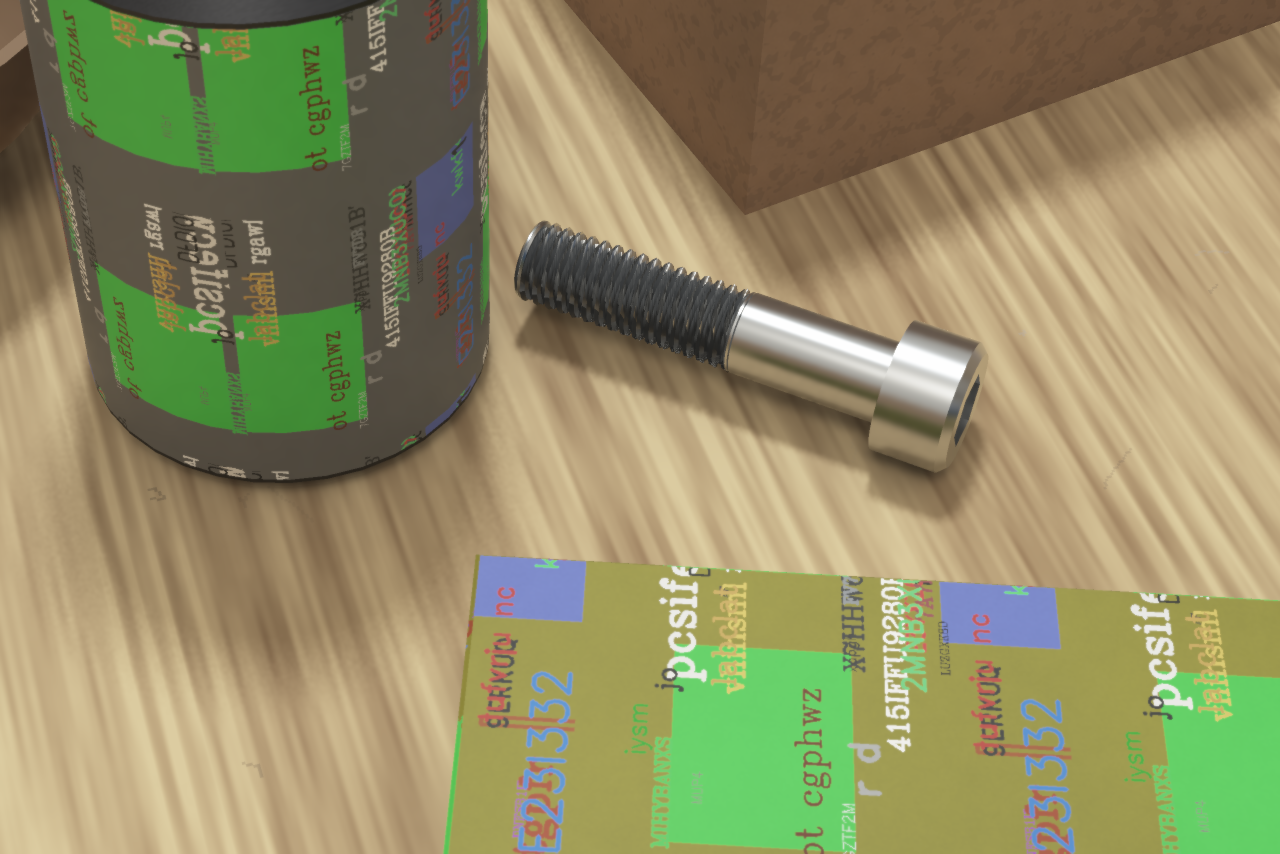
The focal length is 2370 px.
The depth of the surface at (269,398) is 0.40 m.
The z-distance from the camera to the bolt near (768,341) is 0.42 m.
From the surface at (494,559) to the surface at (855,462) it is 0.08 m.
Looking at the surface at (855,462) and the surface at (882,614), what sits nearer the lens is the surface at (882,614).
When the surface at (493,238) and the surface at (318,353) are compared by camera distance, the farther is the surface at (493,238).
The real-world distance between the bolt near (768,341) and the surface at (899,425) is approximately 0.03 m.
The actual distance between the surface at (882,614) and the surface at (269,398) is close to 0.11 m.
From the lens, the surface at (494,559) is about 0.38 m away.
